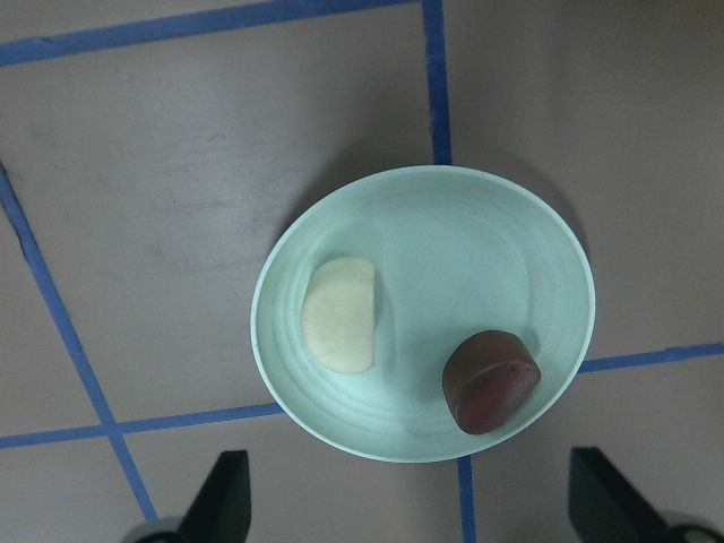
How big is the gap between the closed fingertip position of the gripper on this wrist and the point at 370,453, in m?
0.19

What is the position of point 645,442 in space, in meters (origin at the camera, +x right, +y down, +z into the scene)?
(0.203, 0.126, 0.380)

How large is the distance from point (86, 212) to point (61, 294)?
0.192 feet

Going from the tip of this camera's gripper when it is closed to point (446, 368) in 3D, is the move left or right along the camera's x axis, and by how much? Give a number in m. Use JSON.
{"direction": "right", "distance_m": 0.038}

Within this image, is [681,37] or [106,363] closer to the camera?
[681,37]

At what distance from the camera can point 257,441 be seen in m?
0.37

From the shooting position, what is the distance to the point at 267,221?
29.9 cm

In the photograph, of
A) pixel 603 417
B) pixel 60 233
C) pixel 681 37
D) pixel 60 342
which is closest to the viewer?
pixel 681 37

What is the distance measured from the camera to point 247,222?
0.30 m

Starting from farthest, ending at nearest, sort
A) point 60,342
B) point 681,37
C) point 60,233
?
point 60,342, point 60,233, point 681,37

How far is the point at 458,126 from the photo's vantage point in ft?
0.92

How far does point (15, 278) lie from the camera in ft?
1.01

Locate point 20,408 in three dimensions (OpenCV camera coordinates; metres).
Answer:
(-0.232, 0.093, 0.350)

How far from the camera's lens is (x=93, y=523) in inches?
15.65

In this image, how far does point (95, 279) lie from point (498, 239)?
23.9cm

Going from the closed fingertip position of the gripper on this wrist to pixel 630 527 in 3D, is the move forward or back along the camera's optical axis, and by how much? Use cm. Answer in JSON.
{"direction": "back", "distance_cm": 4.9}

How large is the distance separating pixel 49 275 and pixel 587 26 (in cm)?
32.6

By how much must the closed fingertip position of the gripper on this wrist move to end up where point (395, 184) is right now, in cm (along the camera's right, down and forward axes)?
(0.3, -10.3, 11.4)

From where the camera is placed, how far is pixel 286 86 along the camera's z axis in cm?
26.8

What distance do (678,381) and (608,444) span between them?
67mm

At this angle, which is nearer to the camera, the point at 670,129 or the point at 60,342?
the point at 670,129

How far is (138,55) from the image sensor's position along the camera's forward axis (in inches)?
10.21

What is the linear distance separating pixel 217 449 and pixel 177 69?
25.3cm

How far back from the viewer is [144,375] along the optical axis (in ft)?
1.12

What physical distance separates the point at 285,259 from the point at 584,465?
194 mm

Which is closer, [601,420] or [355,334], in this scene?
[355,334]

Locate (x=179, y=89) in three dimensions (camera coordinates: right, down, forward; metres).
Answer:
(-0.096, -0.092, 0.267)
